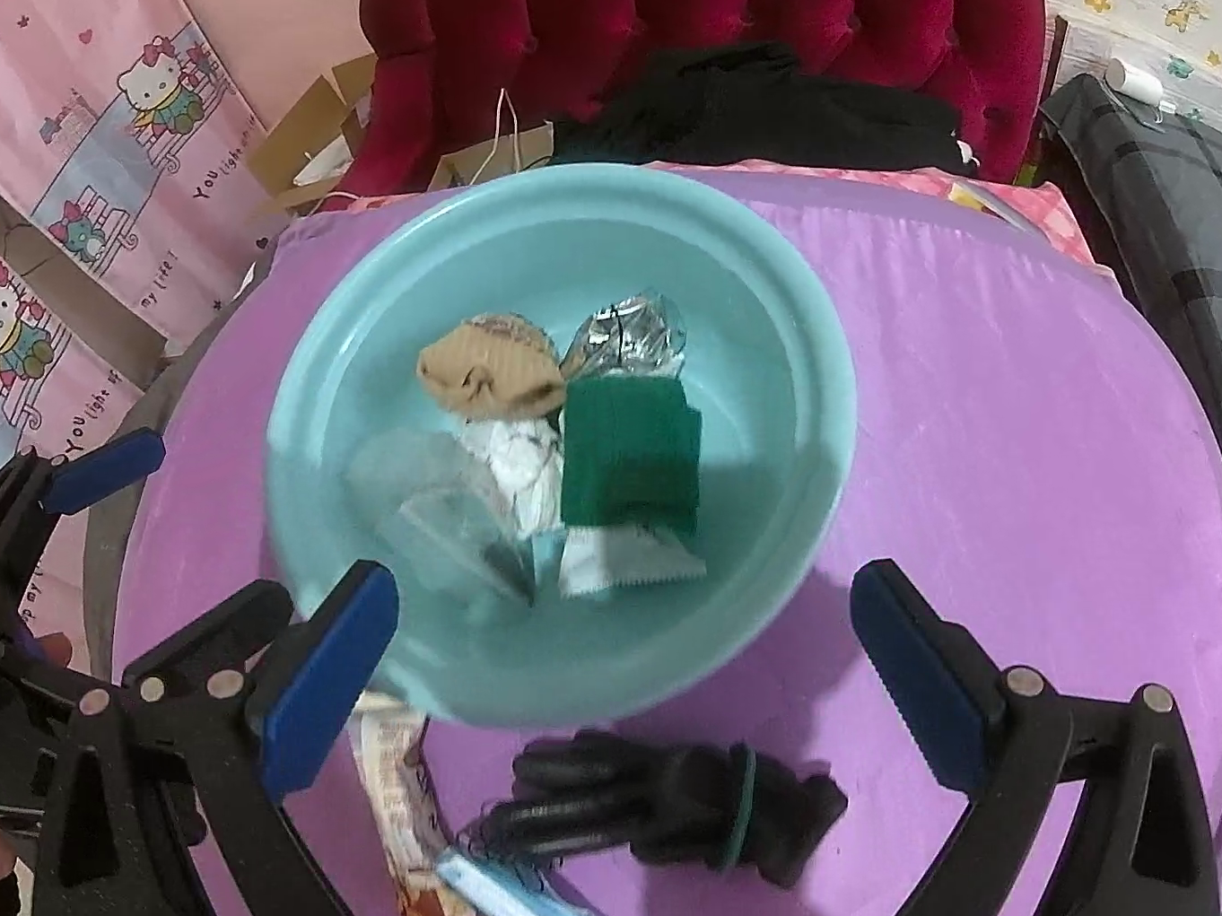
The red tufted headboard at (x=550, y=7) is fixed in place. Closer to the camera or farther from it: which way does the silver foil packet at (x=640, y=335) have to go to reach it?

Farther.

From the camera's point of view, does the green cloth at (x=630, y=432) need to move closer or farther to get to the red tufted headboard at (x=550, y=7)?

Farther.

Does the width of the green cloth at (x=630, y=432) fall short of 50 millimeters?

No.

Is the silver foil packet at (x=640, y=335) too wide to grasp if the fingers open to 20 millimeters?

Yes.

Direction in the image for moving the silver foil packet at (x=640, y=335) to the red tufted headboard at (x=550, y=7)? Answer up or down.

Up.

